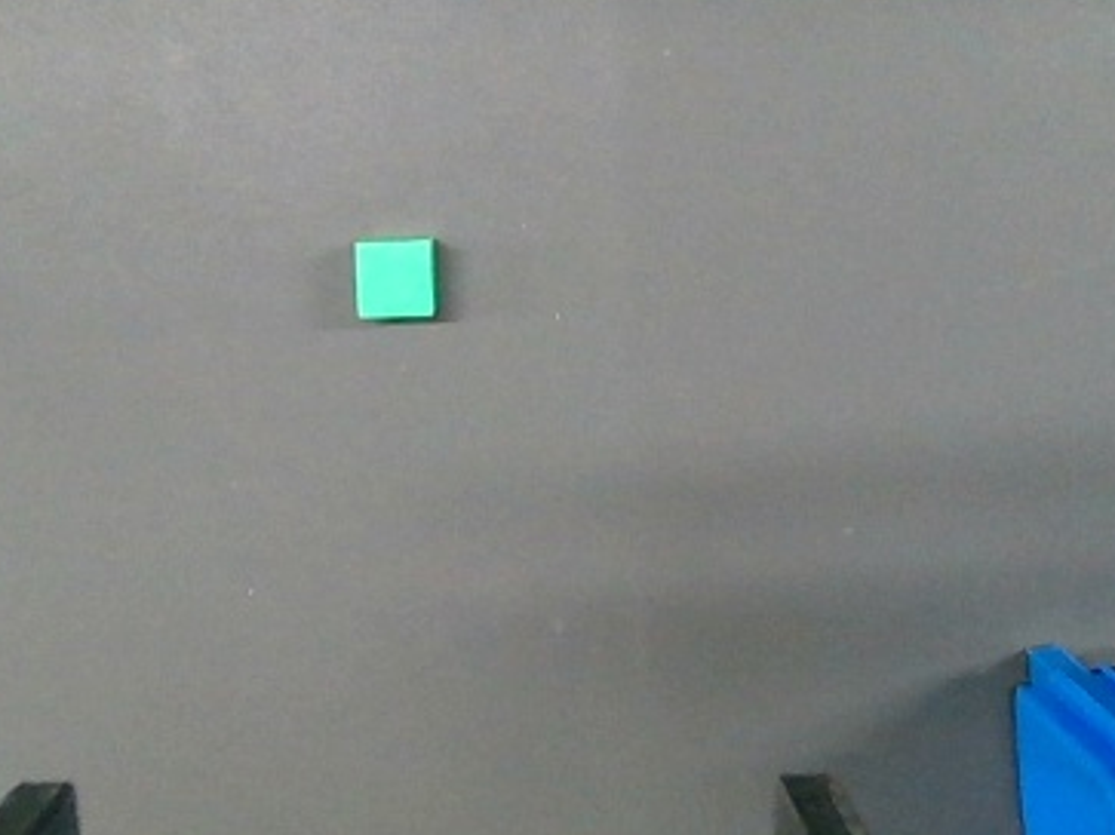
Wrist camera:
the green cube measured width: 3.6 centimetres
